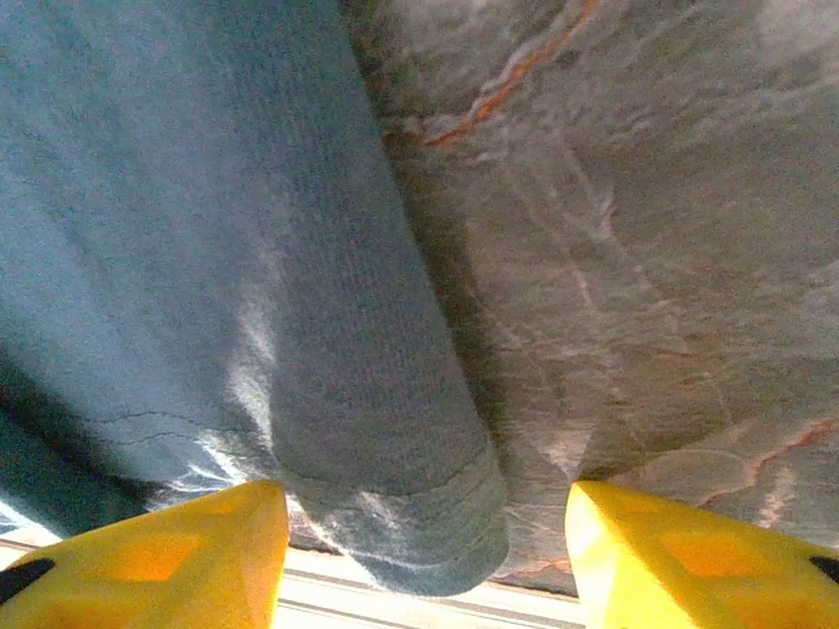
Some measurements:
Input: How far is the blue cloth @ (216,295) displaced sideways from the gripper fingers?
Output: left by 2.8 cm
Input: In the picture from the camera on the wrist, what's the up/down difference between the blue cloth @ (216,295) and the gripper's direction line?
Output: up by 4.4 cm
